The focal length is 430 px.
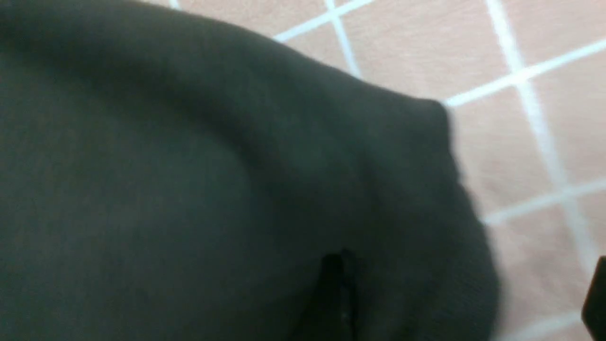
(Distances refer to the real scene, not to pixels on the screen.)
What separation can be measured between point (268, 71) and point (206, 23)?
0.026 meters

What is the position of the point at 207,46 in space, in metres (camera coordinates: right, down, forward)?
(-0.034, -0.043, 0.140)

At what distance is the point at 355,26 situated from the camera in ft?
0.470

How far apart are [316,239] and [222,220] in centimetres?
3.2

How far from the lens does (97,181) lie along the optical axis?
0.148 m

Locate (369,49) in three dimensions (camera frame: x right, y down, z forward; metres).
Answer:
(0.019, -0.043, 0.144)

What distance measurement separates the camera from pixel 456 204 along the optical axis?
0.462ft

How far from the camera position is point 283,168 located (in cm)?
13.9

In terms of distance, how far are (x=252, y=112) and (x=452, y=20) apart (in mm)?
72

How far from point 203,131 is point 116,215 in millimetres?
42

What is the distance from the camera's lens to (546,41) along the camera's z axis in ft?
0.452

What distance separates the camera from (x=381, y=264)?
5.46 inches

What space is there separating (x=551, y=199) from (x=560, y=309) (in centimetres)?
3.7

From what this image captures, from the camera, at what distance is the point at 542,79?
13.9 cm

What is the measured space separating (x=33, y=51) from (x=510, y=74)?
0.159 metres

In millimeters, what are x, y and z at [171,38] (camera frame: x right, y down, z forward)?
(-46, -46, 140)

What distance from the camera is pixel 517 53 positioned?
139mm

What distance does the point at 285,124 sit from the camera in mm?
138
